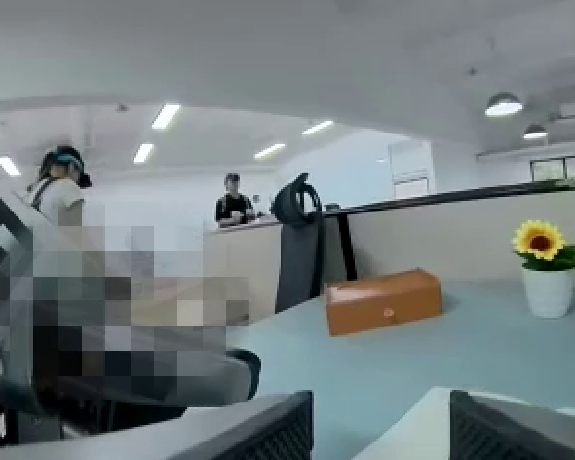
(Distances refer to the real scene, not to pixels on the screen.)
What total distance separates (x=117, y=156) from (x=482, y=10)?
245.00 inches

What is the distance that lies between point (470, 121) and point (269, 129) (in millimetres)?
3728

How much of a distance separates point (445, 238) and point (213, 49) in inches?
107.24

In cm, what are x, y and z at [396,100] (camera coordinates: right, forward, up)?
(143.8, 377.9, 185.9)

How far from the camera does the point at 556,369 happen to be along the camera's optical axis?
255 mm

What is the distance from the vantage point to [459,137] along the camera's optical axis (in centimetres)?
466.4

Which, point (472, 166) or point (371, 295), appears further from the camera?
point (472, 166)

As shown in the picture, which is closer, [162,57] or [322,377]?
[322,377]

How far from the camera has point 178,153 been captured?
5512mm

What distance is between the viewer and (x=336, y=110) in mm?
3363

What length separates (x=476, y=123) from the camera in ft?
15.526

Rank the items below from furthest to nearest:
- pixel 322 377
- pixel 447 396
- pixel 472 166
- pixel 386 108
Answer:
pixel 472 166 > pixel 386 108 > pixel 322 377 > pixel 447 396

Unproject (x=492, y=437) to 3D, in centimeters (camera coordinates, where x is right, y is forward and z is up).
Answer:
(5.6, 6.0, -6.2)

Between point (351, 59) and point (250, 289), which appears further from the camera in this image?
point (351, 59)

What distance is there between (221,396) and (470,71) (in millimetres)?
5258

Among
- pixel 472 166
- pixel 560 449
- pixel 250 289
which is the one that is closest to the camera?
pixel 560 449

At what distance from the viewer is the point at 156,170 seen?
5564mm

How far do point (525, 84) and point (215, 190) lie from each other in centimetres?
598.0

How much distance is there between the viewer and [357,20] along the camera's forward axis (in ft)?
10.477

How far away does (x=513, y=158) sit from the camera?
16.082 feet

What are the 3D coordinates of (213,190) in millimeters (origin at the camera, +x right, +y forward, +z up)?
(-1414, 5797, 754)

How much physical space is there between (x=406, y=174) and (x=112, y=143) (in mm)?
5362

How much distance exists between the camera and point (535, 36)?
2.800m
